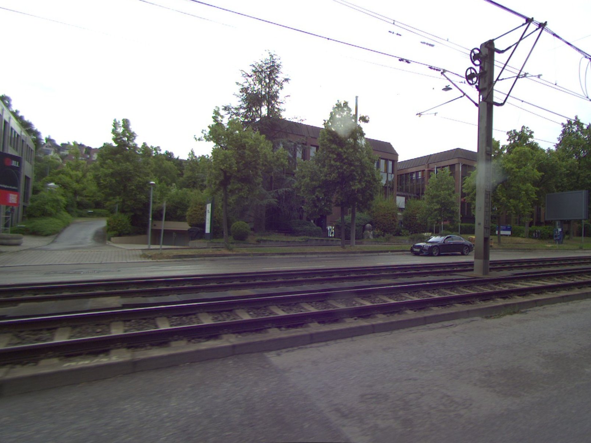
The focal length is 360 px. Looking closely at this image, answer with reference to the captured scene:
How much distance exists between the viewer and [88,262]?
17.2m

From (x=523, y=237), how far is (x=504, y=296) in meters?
39.4

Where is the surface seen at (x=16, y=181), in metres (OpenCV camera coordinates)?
(-17.60, -2.45, 24.00)

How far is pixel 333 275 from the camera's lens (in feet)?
32.6

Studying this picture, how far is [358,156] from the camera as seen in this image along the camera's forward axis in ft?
80.9

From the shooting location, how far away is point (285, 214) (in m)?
41.4

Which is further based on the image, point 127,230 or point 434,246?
point 127,230

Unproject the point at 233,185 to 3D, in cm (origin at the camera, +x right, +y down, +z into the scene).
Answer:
(-336, -192, 2023)

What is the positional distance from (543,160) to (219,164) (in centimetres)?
3534

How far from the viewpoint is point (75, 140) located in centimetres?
5057

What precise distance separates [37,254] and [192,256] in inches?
295

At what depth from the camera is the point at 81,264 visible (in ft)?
54.6

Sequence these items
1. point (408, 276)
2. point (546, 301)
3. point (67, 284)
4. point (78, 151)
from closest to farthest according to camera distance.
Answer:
point (546, 301) → point (67, 284) → point (408, 276) → point (78, 151)

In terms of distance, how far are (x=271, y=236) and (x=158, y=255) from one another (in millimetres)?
9936

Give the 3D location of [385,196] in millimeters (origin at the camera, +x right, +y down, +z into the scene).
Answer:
(9796, -2597, 38832)

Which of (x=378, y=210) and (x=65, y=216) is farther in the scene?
(x=65, y=216)

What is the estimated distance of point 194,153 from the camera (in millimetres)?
66157

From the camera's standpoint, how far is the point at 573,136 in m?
42.5

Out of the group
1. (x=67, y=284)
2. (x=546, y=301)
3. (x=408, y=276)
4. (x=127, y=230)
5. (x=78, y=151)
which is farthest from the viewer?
(x=78, y=151)

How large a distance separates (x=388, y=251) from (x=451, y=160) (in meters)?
27.1

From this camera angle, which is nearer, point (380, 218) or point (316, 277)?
point (316, 277)

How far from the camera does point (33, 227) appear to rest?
32.4 m

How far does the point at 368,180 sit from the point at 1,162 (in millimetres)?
22664
